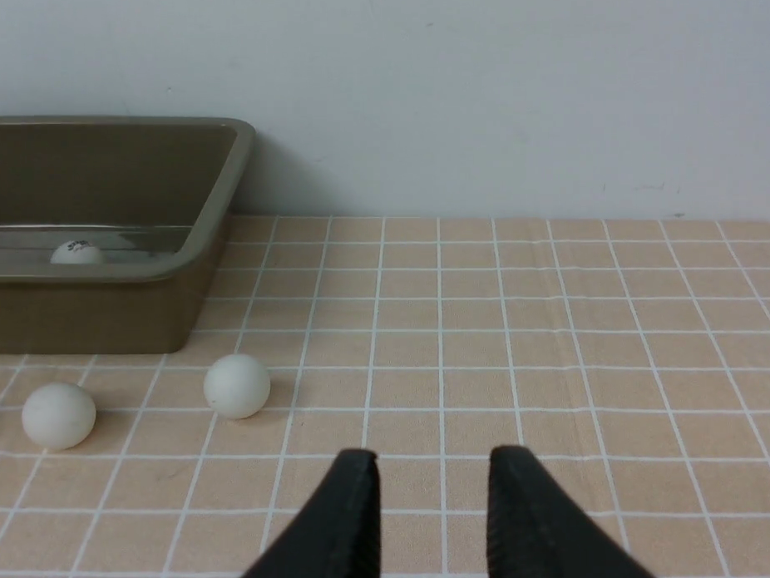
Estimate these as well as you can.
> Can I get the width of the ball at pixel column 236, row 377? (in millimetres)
Roughly 40 millimetres
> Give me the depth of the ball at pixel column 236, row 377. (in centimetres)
Roughly 46.2 centimetres
